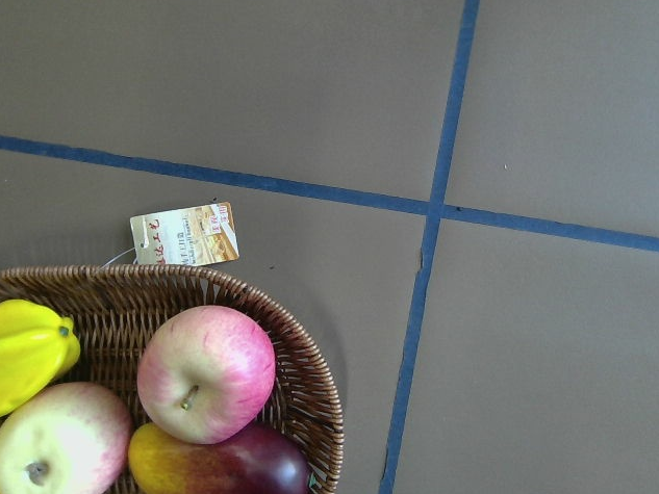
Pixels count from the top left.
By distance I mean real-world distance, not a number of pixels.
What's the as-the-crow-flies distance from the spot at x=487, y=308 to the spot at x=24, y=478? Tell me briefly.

Somewhere around 0.315 meters.

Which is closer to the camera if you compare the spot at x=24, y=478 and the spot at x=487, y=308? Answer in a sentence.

The spot at x=24, y=478 sits closer.

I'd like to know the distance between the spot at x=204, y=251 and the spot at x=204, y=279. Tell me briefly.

Straight line: 0.042 meters.

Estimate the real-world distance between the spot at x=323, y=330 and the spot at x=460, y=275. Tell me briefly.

Around 0.107 meters.

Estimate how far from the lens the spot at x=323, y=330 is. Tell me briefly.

Estimated at 0.353 meters.

